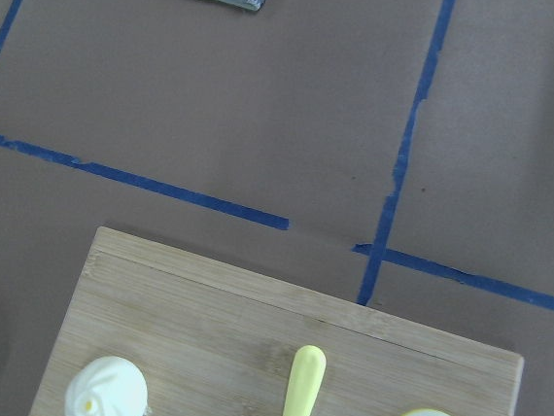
The camera depth at pixel <115, 331> is 34.5 centimeters.
Along the camera's viewing axis, pixel <434, 353> is 31.5 centimeters out.
The depth of pixel <84, 329> is 35.0 centimeters.
Seen from the camera, pixel <545, 19> lies at a depth of 36.9 centimeters.
Pixel <316, 334> is at a depth of 32.6 centimeters.
In camera coordinates, pixel <2, 385> has a depth of 36.7 centimeters.
